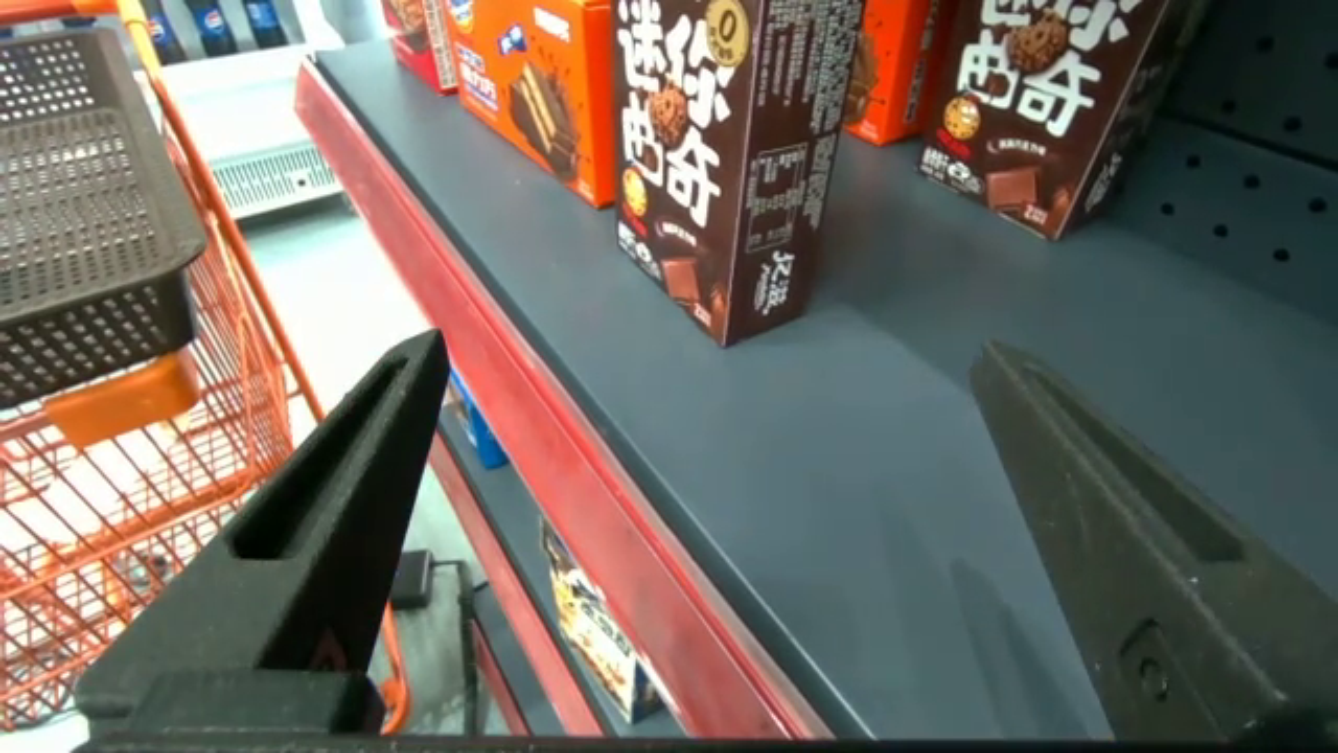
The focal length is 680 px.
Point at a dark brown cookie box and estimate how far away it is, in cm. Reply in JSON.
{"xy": [720, 155], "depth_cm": 26.5}
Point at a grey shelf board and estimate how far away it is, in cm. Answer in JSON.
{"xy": [839, 482], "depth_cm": 25.0}
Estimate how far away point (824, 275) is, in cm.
33.7
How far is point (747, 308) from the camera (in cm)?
29.9
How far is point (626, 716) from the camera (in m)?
0.522
